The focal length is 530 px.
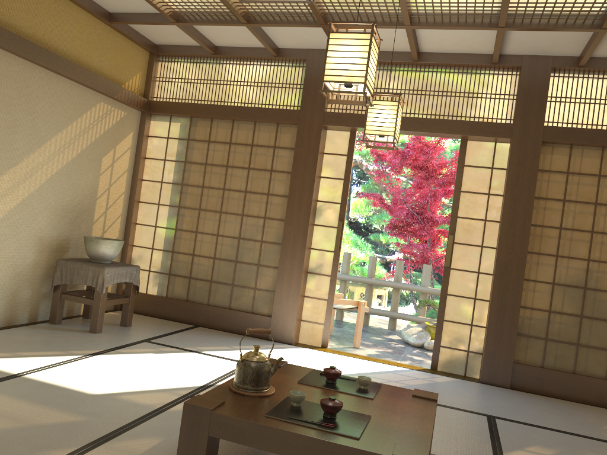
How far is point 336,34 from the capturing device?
255 cm

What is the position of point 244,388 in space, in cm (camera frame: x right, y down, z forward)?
(-27, 75, 243)

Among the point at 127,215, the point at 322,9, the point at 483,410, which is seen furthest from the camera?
the point at 127,215

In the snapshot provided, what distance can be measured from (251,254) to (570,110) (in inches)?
131

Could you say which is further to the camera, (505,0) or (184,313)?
(184,313)

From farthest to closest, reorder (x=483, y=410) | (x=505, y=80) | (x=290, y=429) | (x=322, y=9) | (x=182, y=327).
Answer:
(x=182, y=327)
(x=505, y=80)
(x=322, y=9)
(x=483, y=410)
(x=290, y=429)

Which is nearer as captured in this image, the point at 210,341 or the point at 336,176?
the point at 210,341

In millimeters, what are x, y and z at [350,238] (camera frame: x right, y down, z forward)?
(1005, 237, 11351)

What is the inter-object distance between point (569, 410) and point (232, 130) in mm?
4094

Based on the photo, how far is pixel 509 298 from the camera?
4695 mm

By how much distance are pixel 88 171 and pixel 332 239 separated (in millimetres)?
2524

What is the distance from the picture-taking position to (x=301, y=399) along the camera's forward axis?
2329mm

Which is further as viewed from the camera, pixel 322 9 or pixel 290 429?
pixel 322 9

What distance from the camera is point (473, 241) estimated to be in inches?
197

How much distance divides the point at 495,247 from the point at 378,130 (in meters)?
2.02

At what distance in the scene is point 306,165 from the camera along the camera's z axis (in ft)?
17.4

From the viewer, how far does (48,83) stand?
4.57m

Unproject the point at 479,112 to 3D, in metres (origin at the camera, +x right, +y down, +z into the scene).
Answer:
(1.66, -1.08, 4.94)

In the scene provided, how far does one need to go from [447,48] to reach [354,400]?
3.57 m

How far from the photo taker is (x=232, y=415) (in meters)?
2.14

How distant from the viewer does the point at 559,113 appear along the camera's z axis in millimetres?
4740

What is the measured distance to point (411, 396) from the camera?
109 inches

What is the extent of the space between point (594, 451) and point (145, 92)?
5299 mm
